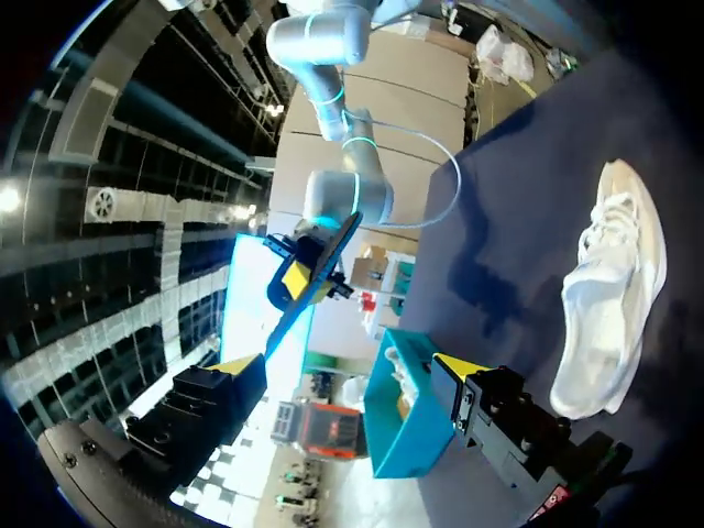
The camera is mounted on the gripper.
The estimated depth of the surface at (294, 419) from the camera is 8.7 feet.
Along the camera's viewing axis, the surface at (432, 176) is 3.1 feet out.
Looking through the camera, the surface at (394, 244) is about 7.6 feet away.
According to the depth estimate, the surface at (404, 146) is 6.5 feet from the camera.
